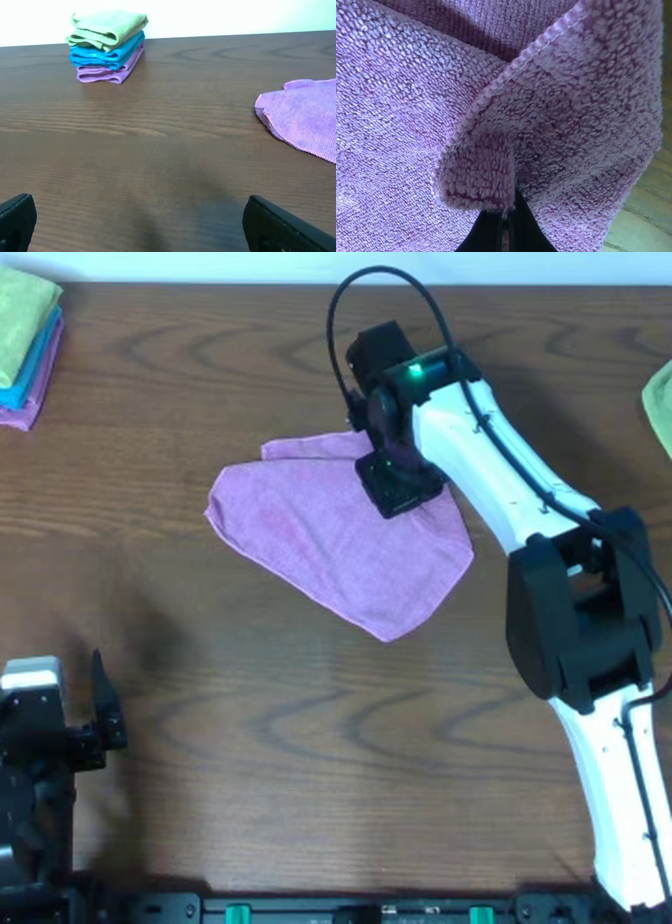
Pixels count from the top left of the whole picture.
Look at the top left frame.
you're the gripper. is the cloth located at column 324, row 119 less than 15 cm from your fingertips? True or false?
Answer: False.
